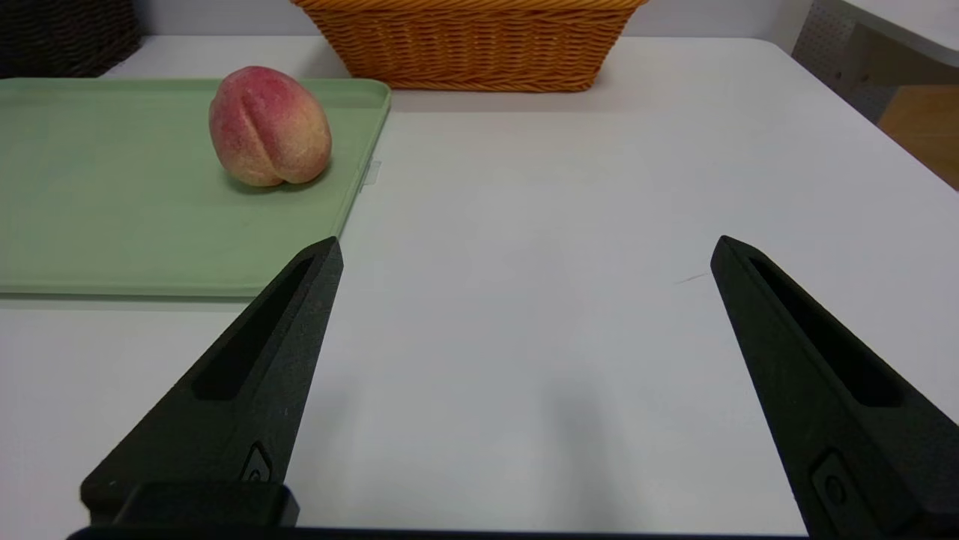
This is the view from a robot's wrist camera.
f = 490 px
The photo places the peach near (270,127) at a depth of 287 mm.
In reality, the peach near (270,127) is 70 mm wide.
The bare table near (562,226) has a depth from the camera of 302 mm.
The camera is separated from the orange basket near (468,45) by 410 mm.
